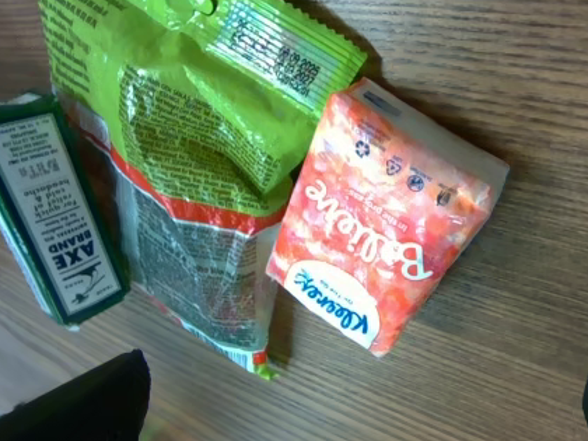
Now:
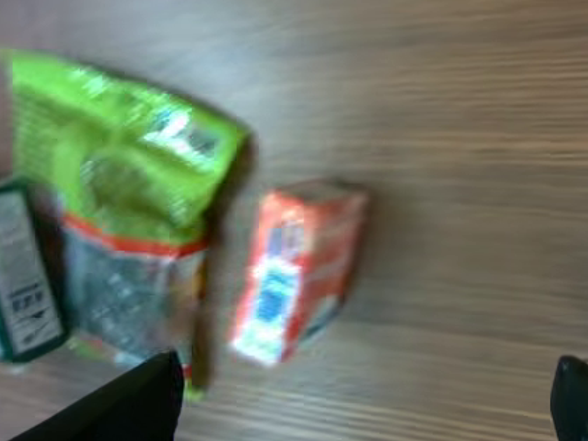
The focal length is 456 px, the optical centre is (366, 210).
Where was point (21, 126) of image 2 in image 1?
[46, 18]
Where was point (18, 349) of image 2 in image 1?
[70, 309]
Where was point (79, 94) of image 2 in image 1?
out of view
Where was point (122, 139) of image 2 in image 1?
[179, 50]
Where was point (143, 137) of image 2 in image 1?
[209, 50]
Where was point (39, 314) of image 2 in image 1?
[89, 270]
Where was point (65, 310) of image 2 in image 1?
[123, 258]
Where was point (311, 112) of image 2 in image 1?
[482, 32]
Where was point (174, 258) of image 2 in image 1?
[250, 234]
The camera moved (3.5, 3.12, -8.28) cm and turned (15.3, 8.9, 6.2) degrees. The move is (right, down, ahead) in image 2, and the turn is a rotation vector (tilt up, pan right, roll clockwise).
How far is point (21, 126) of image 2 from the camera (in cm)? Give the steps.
In image 1: (46, 18)
Lens distortion: small
Without the rotation = (46, 18) rotated by (-15.3, -8.9, -6.2) degrees = (-60, 175)
Shift in x = -60 - 21 = -81 px
Pixels from centre = -60 - 366 = -426 px
Depth = (focal length * move right - pixels from centre * move ahead) / shift = (456 * 3.5 - (-426) * (-8.28)) / (-81) = (1596 - 3527.28) / (-81) = -1931.28 / (-81) = 23.8 cm
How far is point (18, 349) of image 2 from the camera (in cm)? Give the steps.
In image 1: (70, 309)
Lens distortion: small
Without the rotation = (70, 309) rotated by (-15.3, -8.9, -6.2) degrees = (-66, 519)
Shift in y = 519 - 349 = 170 px
Pixels from centre = 519 - 210 = 309 px
Depth = (focal length * move down - pixels from centre * move ahead) / shift = (456 * 3.12 - 309 * (-8.28)) / 170 = (1422.72 - (-2558.52)) / 170 = 3981.24 / 170 = 23.4 cm
